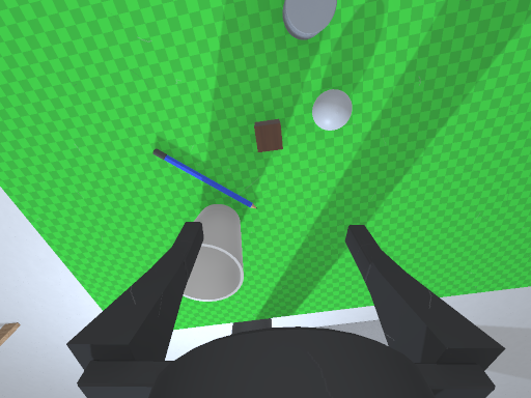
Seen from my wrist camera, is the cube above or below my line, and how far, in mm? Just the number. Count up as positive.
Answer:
24
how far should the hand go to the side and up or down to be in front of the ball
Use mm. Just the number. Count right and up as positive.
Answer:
[59, 50]
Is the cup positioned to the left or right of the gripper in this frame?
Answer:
left
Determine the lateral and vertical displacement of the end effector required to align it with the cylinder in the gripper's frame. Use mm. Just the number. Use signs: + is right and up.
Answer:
[30, 123]
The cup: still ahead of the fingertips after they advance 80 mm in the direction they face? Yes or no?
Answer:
Yes
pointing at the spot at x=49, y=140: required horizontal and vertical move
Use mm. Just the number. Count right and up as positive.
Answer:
[-261, 13]
